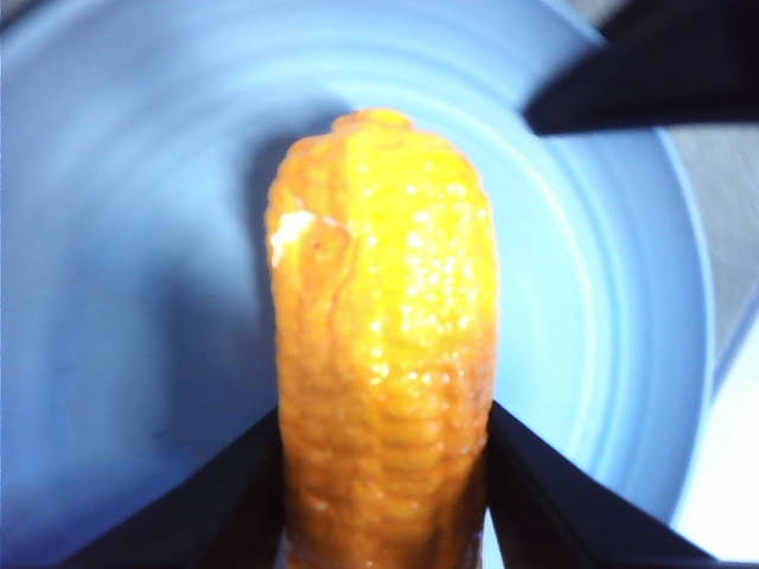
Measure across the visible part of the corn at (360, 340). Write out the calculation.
Real span ≈ 4.1 cm
Endpoints: (276, 343), (495, 336)
Apparent span = sqrt((495 - 276)^2 + (343 - 336)^2) = 219 px
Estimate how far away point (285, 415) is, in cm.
9.7
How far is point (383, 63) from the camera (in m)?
0.140
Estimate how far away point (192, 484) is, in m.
0.086
